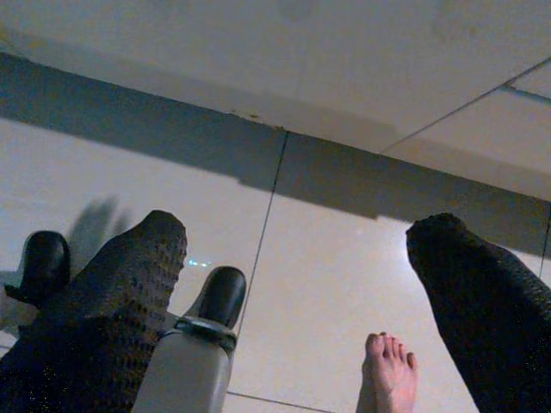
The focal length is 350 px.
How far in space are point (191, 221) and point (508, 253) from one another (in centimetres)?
58.1

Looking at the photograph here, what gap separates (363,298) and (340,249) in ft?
0.327

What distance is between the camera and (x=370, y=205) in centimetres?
64.9

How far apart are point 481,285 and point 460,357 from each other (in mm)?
19

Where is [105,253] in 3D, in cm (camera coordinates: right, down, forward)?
(-3.6, 1.1, 7.3)

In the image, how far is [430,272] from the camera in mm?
90

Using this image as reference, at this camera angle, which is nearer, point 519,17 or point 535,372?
point 535,372

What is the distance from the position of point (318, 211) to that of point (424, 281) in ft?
1.805

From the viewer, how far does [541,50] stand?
278mm

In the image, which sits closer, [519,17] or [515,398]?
[515,398]

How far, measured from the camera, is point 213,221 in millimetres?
624

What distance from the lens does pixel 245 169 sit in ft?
2.086

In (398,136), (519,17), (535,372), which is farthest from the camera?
(398,136)

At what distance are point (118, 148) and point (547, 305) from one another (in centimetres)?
64.9

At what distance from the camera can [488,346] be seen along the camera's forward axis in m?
0.068

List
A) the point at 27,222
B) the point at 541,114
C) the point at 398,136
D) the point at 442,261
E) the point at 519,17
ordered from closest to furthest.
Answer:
the point at 442,261
the point at 519,17
the point at 541,114
the point at 398,136
the point at 27,222

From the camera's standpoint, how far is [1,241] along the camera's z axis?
57.9 cm

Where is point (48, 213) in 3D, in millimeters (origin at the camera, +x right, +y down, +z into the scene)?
(-387, 20, 591)

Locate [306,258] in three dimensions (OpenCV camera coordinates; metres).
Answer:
(0.057, 0.103, 0.635)

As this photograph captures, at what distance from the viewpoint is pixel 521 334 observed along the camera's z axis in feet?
0.199

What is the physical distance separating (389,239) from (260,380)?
1.129 ft

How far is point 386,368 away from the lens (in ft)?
1.927

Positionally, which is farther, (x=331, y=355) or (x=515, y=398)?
(x=331, y=355)
